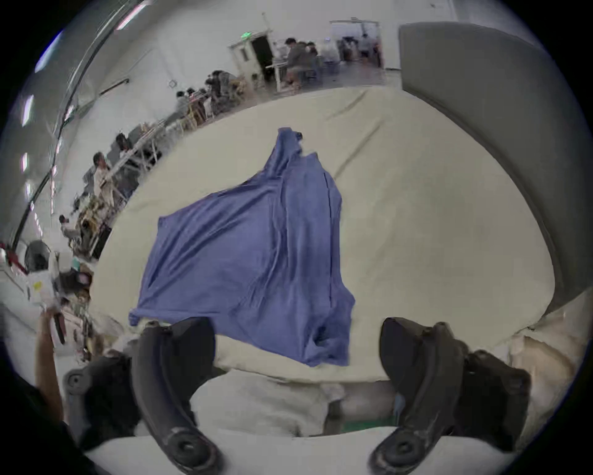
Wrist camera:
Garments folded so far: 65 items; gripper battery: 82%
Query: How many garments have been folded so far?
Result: So far, 65 items have been folded.
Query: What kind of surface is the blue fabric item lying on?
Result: A cream-colored covered table
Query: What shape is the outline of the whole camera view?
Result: The view has a rounded outline with dark corners, like a fisheye image.
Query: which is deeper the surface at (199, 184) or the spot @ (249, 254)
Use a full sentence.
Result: Between the spot @ (249, 254) and the surface at (199, 184), the one that lies farther from the camera is the surface at (199, 184).
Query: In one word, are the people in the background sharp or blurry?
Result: Blurry
